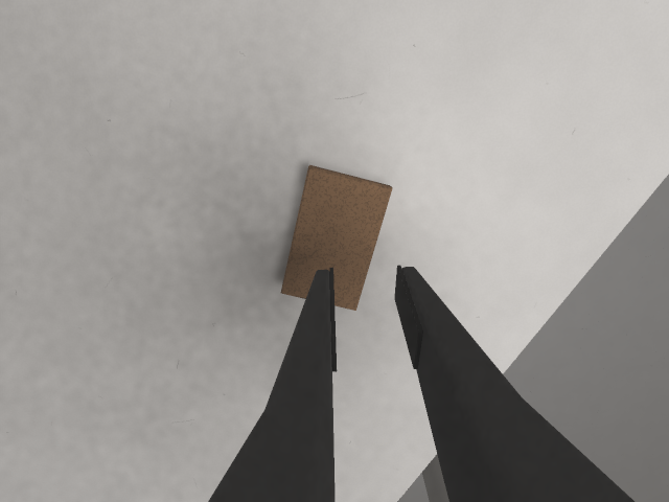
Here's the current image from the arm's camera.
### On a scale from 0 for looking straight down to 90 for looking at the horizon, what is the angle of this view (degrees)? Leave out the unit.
17

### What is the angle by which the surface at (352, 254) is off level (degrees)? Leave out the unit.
0

